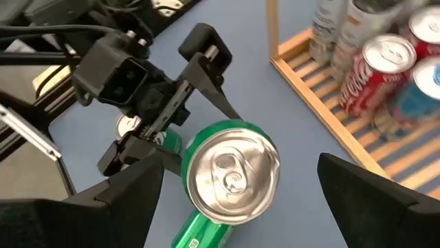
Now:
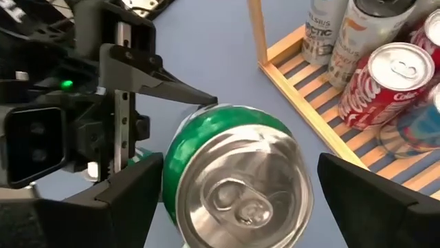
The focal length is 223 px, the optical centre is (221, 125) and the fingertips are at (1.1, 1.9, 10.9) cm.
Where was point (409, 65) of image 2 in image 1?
[396, 53]
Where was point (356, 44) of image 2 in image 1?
[354, 37]
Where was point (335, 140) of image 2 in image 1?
[336, 124]
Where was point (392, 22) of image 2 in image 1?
[383, 17]
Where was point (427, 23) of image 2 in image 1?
[412, 21]
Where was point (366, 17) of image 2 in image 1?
[363, 14]
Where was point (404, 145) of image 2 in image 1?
[393, 126]
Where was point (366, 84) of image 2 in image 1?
[361, 68]
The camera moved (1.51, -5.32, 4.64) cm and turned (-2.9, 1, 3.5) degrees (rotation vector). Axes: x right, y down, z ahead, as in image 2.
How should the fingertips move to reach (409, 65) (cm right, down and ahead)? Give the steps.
Same point in image 1: (396, 53)
Lens distortion: small
With the camera's turn undone = (396, 53) rotated by (2.9, -1, -3.5) degrees = (388, 31)
Parallax in y = 31 - 65 = -34 px
Pixels from centre = 31 - 125 = -94 px
Depth = (focal length * move down - pixels from centre * move ahead) / parallax = (223 * (-5.32) - (-94) * 4.64) / (-34) = (-1186.36 - (-436.16)) / (-34) = -750.2 / (-34) = 22.1 cm
Right of the camera: about 18.8 cm
Down from the camera: about -6.1 cm
From the fingertips = (right, down, depth) - fingertips = (18.8, -6.1, 22.1) - (1.1, 1.9, 10.9) = (17.7, -8.0, 11.2) cm
If I closed now, would that point be between the fingertips? no
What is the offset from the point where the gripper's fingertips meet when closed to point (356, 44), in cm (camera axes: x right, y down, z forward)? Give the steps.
Same point in image 1: (354, 37)
Lens distortion: small
With the camera's turn undone = (354, 37) rotated by (2.9, -1, -3.5) degrees = (346, 17)
Parallax in y = 17 - 44 = -27 px
Pixels from centre = 17 - 125 = -108 px
Depth = (focal length * move down - pixels from centre * move ahead) / parallax = (223 * (-5.32) - (-108) * 4.64) / (-27) = (-1186.36 - (-501.12)) / (-27) = -685.24 / (-27) = 25.4 cm
Right of the camera: about 15.5 cm
Down from the camera: about -9.3 cm
From the fingertips = (right, down, depth) - fingertips = (15.5, -9.3, 25.4) - (1.1, 1.9, 10.9) = (14.4, -11.2, 14.5) cm
If I closed now, would that point be between the fingertips? no
